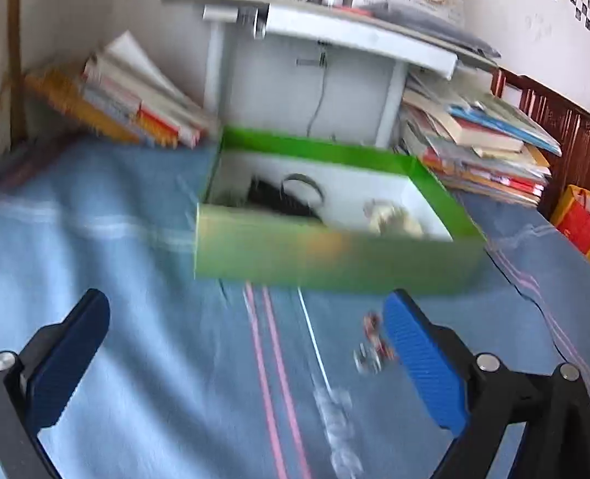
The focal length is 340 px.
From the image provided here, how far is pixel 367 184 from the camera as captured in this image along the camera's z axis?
1.500ft

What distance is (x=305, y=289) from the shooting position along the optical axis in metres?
0.307

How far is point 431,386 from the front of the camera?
0.083 meters

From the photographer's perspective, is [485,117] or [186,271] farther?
[485,117]

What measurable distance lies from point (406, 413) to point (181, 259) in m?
0.237

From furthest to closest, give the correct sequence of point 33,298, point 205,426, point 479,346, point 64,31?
1. point 64,31
2. point 479,346
3. point 33,298
4. point 205,426

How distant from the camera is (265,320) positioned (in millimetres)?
272

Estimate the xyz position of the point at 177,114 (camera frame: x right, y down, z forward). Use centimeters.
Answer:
(-17.5, -18.7, 46.0)

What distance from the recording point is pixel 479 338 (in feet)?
0.964

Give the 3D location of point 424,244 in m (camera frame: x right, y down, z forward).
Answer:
(0.115, 0.007, 0.283)

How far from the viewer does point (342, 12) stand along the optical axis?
0.304 m

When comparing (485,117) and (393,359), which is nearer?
(393,359)

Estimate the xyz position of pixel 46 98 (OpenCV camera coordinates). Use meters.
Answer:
(-0.369, -0.204, 0.372)

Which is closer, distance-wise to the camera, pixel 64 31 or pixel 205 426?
pixel 205 426

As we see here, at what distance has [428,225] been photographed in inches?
16.05

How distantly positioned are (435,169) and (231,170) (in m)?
0.364

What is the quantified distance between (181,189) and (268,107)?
31.5cm

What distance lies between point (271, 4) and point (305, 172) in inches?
8.62

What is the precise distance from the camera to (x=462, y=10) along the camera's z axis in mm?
466

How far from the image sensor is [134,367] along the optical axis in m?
0.204

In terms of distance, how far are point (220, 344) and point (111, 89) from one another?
1.275ft

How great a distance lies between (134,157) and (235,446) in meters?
0.403

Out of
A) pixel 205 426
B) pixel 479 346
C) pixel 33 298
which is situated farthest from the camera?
pixel 479 346
